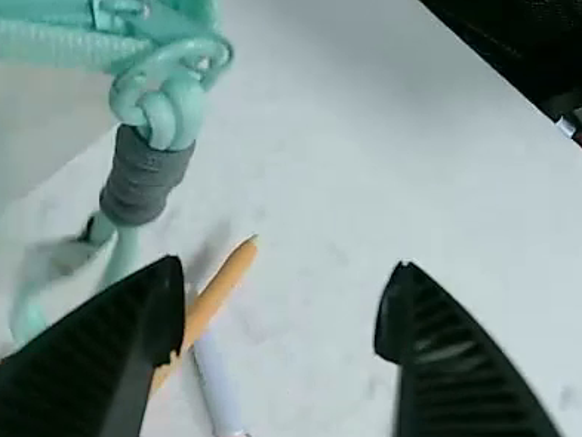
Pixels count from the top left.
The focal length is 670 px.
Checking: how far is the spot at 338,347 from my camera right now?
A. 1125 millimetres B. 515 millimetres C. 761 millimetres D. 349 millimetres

D

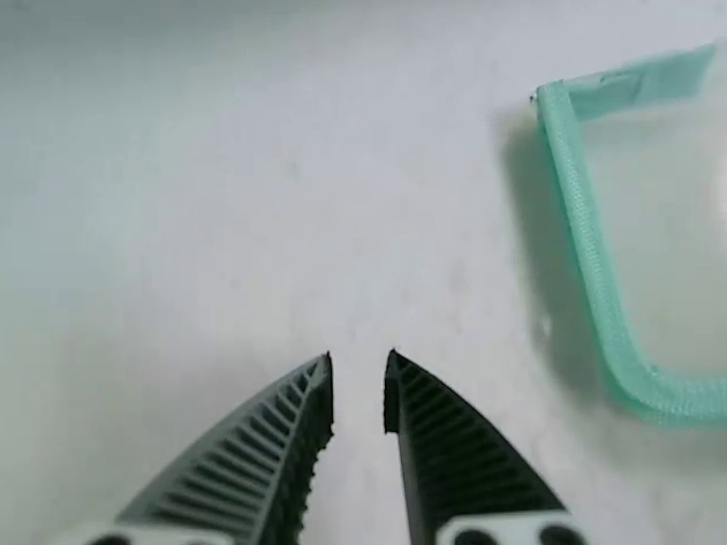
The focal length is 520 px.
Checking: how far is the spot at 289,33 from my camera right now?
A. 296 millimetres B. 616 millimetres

A

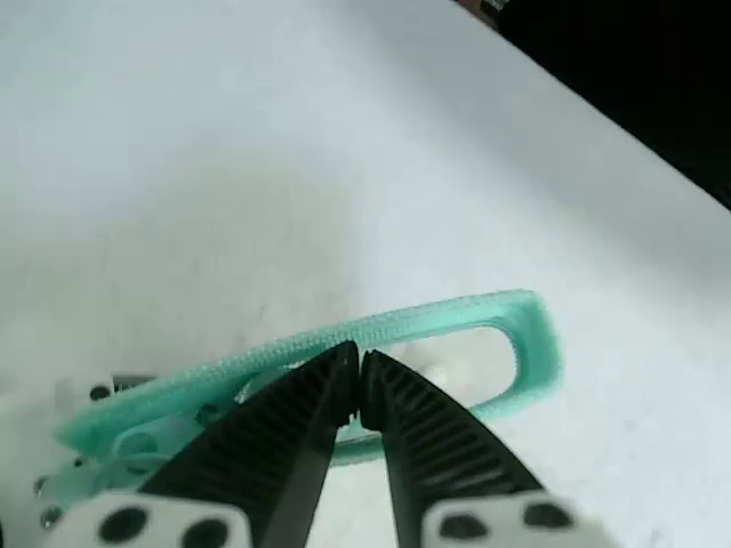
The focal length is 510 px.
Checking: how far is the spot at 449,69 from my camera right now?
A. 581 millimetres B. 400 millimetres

B

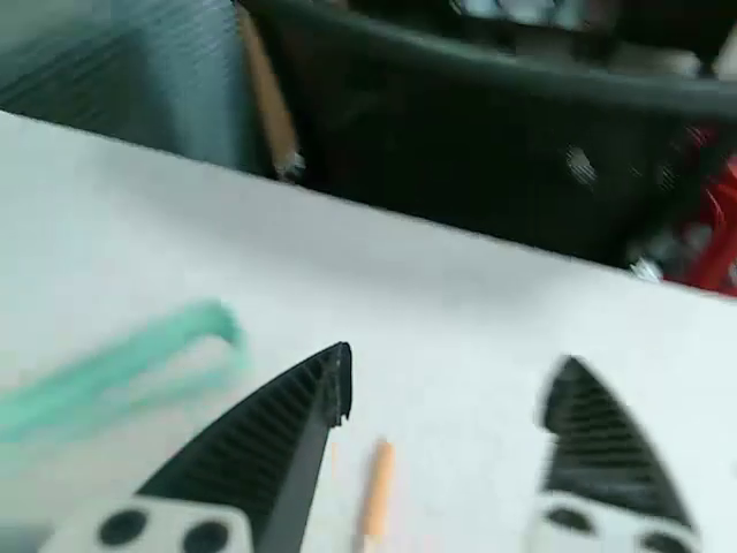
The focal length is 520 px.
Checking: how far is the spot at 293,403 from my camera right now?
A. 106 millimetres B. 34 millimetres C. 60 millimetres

A

